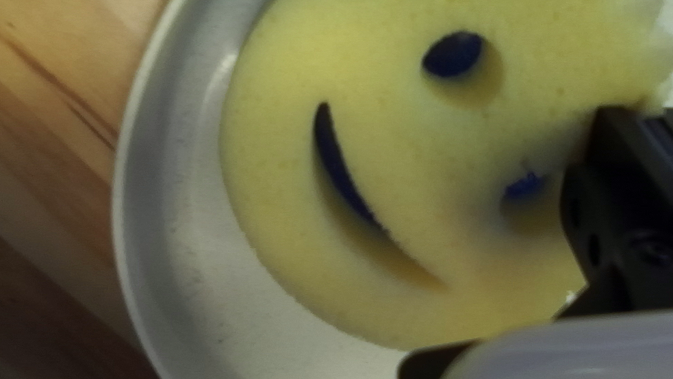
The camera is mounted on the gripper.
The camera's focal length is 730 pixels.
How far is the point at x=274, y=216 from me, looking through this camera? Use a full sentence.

The range from the camera to the point at x=274, y=216 is 16.9cm.

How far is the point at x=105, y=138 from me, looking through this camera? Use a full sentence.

The range from the camera to the point at x=105, y=138 is 19.4cm.

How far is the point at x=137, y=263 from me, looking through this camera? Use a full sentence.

The range from the camera to the point at x=137, y=263 is 19.0cm.

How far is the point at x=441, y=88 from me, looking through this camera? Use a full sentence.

The range from the camera to the point at x=441, y=88 is 16.1cm.

